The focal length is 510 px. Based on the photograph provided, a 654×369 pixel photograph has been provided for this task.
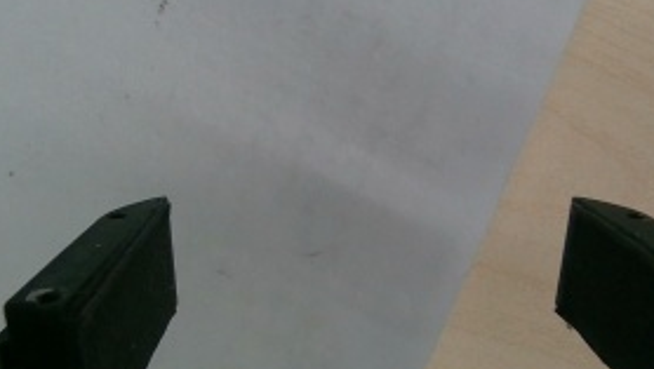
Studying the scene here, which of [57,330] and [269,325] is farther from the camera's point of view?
[269,325]

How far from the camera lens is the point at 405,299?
156 millimetres

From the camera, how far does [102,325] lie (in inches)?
2.71

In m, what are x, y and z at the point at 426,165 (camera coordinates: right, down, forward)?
(0.030, -0.006, 0.156)

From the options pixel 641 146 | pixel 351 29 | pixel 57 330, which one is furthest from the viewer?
pixel 641 146

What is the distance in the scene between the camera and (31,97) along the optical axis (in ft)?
0.512

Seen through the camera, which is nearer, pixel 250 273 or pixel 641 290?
pixel 641 290

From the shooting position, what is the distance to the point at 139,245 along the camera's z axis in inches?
3.25

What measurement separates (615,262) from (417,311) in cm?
8.0

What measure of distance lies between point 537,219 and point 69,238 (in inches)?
6.09

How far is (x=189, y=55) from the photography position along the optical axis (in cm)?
15.6

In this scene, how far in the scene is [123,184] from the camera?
6.13 inches

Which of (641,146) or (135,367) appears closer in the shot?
(135,367)

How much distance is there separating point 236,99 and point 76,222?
0.062 m

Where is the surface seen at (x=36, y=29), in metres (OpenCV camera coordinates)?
(-0.089, -0.048, 0.156)

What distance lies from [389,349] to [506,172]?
65mm

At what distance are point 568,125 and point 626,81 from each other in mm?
25

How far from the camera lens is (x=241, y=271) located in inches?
6.13

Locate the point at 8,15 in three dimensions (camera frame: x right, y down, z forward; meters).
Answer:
(-0.098, -0.052, 0.156)

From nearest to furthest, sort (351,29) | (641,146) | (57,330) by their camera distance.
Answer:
(57,330), (351,29), (641,146)

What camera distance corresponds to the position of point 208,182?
15.6cm

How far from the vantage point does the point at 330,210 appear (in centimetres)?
15.6

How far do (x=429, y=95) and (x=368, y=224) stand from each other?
43 millimetres
